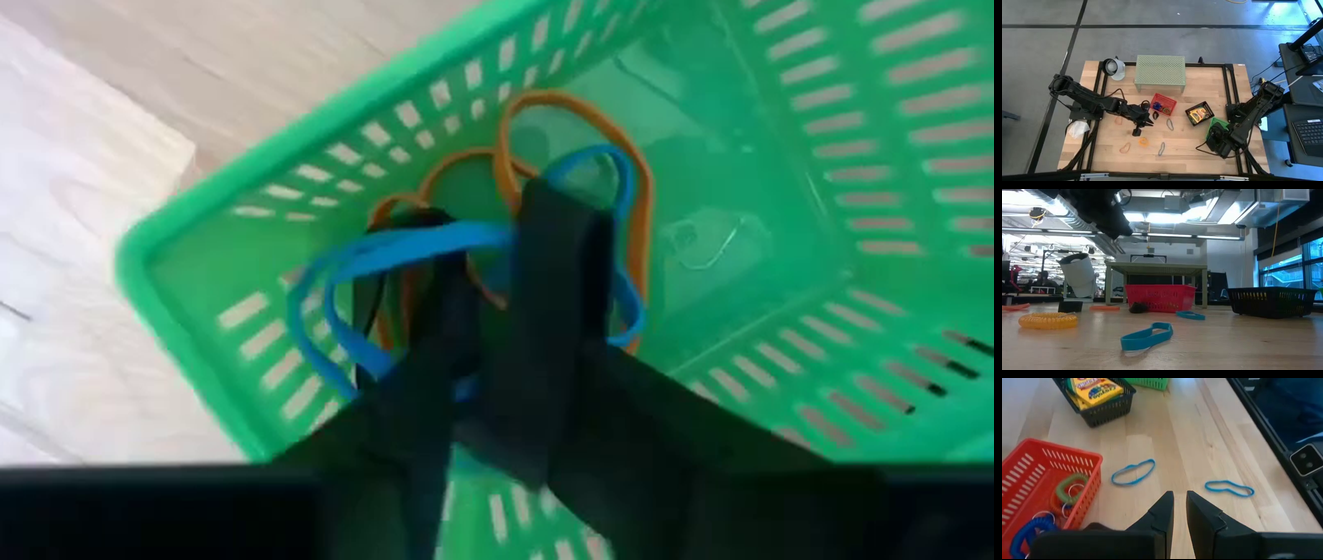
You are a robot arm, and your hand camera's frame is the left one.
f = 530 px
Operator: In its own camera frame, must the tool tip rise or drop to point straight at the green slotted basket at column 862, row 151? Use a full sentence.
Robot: To face the green slotted basket at column 862, row 151 head-on, the arm should shift in its camera frame up.
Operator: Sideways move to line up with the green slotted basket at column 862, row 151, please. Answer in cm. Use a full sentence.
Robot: Lining my fingers up with the green slotted basket at column 862, row 151 takes a sideways move of 8.3 centimetres right.
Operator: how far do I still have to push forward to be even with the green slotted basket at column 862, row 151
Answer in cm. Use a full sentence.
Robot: The forward distance from the fingertips along the tool axis to the green slotted basket at column 862, row 151 is 3.0 centimetres.
